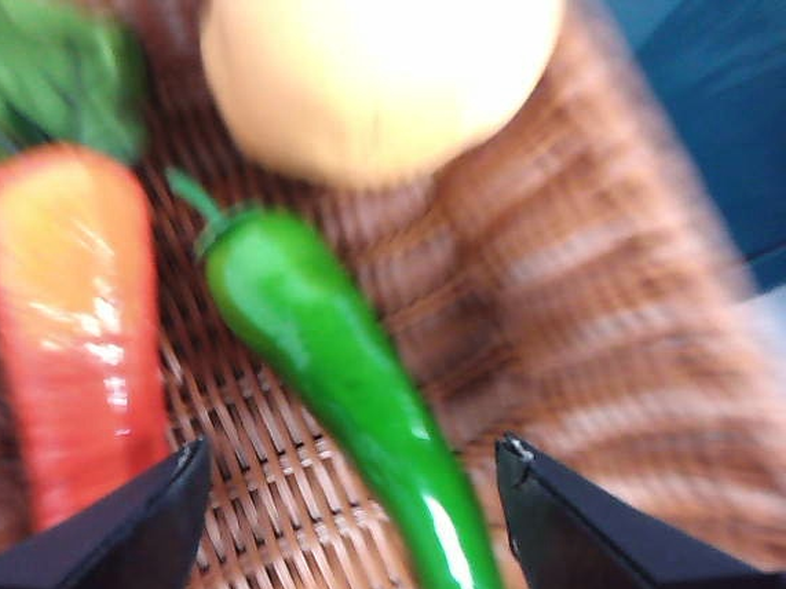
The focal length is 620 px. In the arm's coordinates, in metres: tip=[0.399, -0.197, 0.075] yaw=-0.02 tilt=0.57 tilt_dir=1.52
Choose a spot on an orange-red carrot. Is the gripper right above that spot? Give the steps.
Orange-red carrot: at (68, 324)
Going straight down, the gripper lands at: (353, 458)
Gap right in the image ≈ -0.069 m
Gap up in the image ≈ 0.033 m
Image right, in the arm's axes = (cos(yaw), sin(yaw)) = (cos(-0.02), sin(-0.02)) = (1.000, -0.020)
Image up, in the arm's axes = (-sin(yaw), cos(yaw)) = (0.020, 1.000)
Move = gap right × image right + gap up × image up = -0.069 × (1.000, -0.020) + 0.033 × (0.020, 1.000) = (-0.068, 0.034) m
Target = tip + move = (0.399, -0.197) + (-0.068, 0.034) = (0.331, -0.163) m
Length of the move = √((-0.068)² + 0.034²) = 0.076 m
Lined up (within 0.02 m)? 0.076 ≥ 0.02, so no
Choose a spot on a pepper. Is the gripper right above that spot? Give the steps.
Pepper: at (342, 392)
Going straight down, the gripper lands at: (353, 458)
Gap right in the image ≈ -0.002 m
Gap up in the image ≈ 0.016 m
Image right, in the arm's axes = (cos(yaw), sin(yaw)) = (cos(-0.02), sin(-0.02)) = (1.000, -0.020)
Image up, in the arm's axes = (-sin(yaw), cos(yaw)) = (0.020, 1.000)
Move = gap right × image right + gap up × image up = -0.002 × (1.000, -0.020) + 0.016 × (0.020, 1.000) = (-0.002, 0.016) m
Target = tip + move = (0.399, -0.197) + (-0.002, 0.016) = (0.397, -0.181) m
Length of the move = √((-0.002)² + 0.016²) = 0.016 m
Lined up (within 0.02 m)? 0.016 < 0.02, so yes
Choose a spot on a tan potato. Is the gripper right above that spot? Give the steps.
Tan potato: at (379, 75)
Going straight down, the gripper lands at: (353, 458)
Gap right in the image ≈ 0.005 m
Gap up in the image ≈ 0.084 m
Image right, in the arm's axes = (cos(yaw), sin(yaw)) = (cos(-0.02), sin(-0.02)) = (1.000, -0.020)
Image up, in the arm's axes = (-sin(yaw), cos(yaw)) = (0.020, 1.000)
Move = gap right × image right + gap up × image up = 0.005 × (1.000, -0.020) + 0.084 × (0.020, 1.000) = (0.007, 0.084) m
Target = tip + move = (0.399, -0.197) + (0.007, 0.084) = (0.406, -0.113) m
Length of the move = √(0.007² + 0.084²) = 0.084 m
Lined up (within 0.02 m)? 0.084 ≥ 0.02, so no
